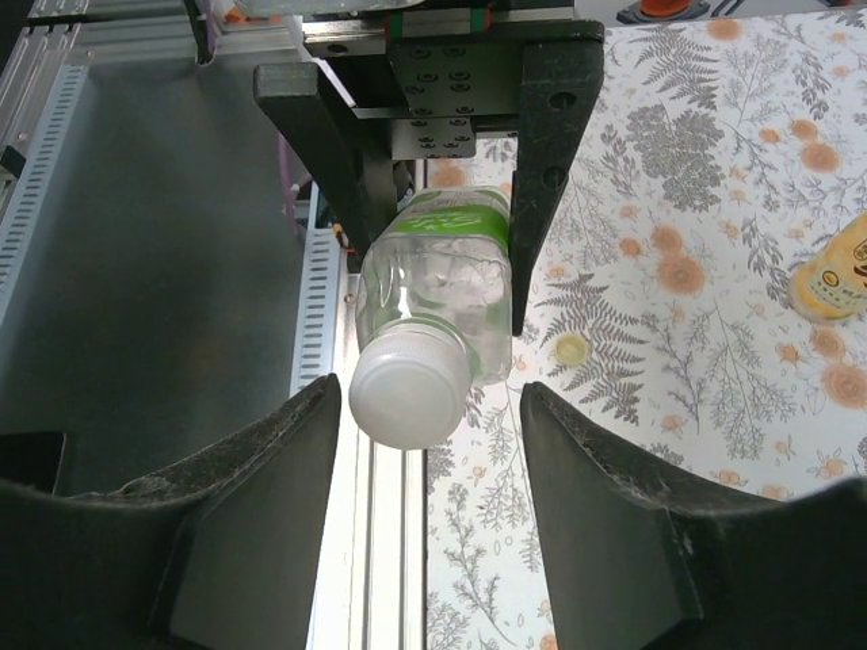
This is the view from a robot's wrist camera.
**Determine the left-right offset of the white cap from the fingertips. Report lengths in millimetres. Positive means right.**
-4

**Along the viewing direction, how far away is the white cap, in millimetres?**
141

